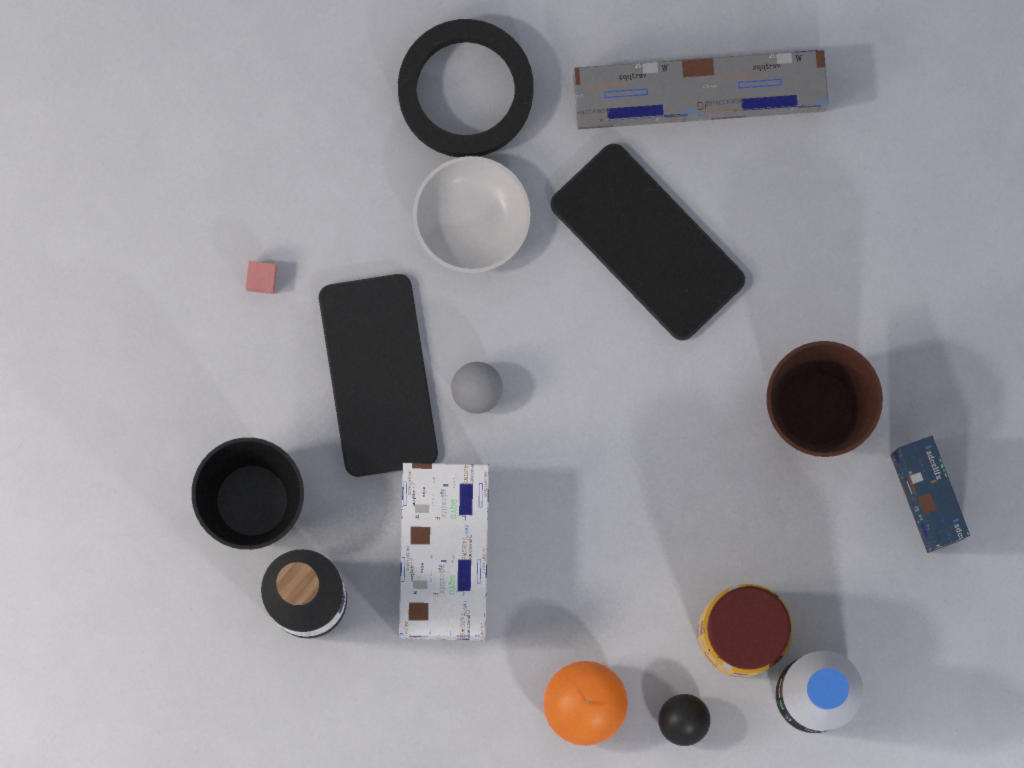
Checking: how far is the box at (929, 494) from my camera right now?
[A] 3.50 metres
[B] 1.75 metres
[A]
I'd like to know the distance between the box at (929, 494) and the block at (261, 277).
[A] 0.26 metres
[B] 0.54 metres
[B]
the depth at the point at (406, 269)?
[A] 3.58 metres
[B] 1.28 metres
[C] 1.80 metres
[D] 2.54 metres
[A]
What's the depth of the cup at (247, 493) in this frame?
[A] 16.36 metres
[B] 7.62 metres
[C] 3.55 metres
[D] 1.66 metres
[C]
